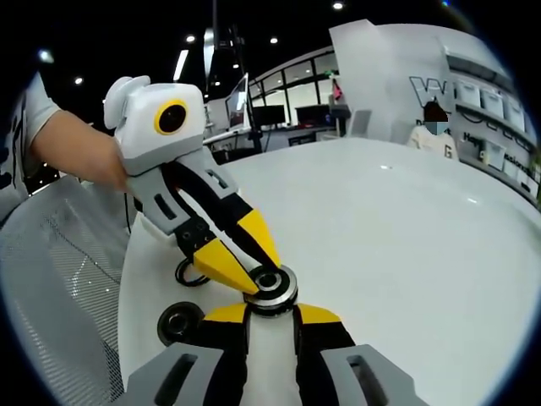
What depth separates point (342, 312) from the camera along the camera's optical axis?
0.110 meters

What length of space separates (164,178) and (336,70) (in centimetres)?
341.2

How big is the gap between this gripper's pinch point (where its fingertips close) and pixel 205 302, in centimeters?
6.4

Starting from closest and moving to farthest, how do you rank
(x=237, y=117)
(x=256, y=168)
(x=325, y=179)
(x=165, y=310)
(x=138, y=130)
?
(x=138, y=130), (x=165, y=310), (x=325, y=179), (x=256, y=168), (x=237, y=117)

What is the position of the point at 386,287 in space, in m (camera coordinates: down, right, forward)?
(0.060, 0.094, 0.117)

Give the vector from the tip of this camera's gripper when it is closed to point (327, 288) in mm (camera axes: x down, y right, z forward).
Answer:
(-2, 40, 5)

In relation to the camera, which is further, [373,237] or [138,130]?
[373,237]

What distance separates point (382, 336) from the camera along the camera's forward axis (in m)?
0.084

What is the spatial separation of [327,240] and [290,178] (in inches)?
8.07

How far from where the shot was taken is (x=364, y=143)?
664 mm

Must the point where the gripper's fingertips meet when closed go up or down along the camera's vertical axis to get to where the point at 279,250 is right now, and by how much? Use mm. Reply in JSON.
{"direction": "up", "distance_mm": 25}

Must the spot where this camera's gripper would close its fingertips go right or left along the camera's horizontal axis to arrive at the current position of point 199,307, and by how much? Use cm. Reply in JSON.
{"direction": "left", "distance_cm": 6.1}

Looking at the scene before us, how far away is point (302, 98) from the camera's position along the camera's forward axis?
3.068m

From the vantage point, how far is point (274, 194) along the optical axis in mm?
302

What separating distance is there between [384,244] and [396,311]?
7.9 centimetres

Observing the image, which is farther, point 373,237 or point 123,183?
point 373,237

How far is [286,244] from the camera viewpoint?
0.188m

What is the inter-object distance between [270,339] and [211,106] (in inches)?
184.91

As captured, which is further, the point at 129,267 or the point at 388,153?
the point at 388,153

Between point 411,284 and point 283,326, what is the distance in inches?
4.40

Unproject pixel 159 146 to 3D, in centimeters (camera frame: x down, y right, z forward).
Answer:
(-5.0, -8.3, 10.6)

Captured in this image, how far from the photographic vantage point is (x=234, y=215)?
133 millimetres

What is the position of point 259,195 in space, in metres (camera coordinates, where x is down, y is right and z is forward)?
(-0.032, -0.023, 0.306)

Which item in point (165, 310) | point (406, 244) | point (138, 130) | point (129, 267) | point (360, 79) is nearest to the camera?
point (138, 130)

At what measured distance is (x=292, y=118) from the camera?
11.447 feet

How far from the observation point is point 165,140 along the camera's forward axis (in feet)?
0.354

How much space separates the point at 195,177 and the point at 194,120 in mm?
49
